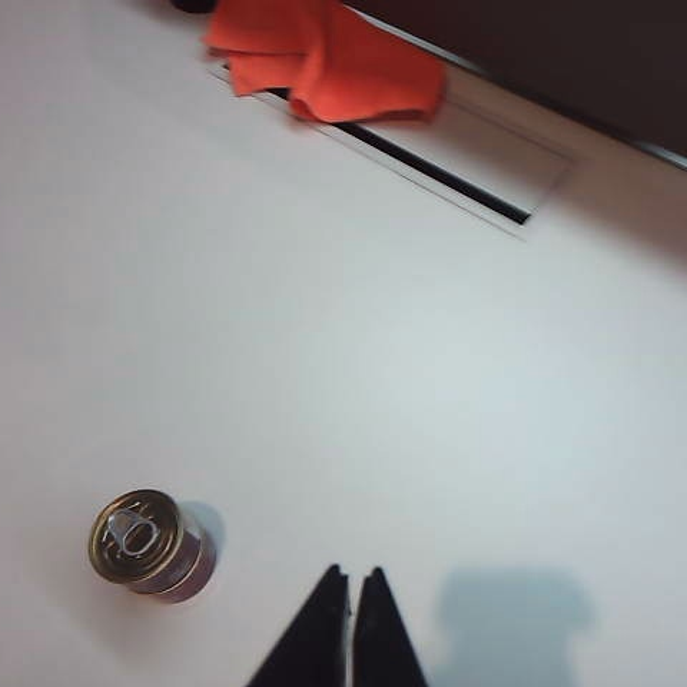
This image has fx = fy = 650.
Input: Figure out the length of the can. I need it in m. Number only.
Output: 0.083
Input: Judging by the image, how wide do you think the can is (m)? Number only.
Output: 0.056
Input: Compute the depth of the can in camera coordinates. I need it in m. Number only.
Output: 0.382
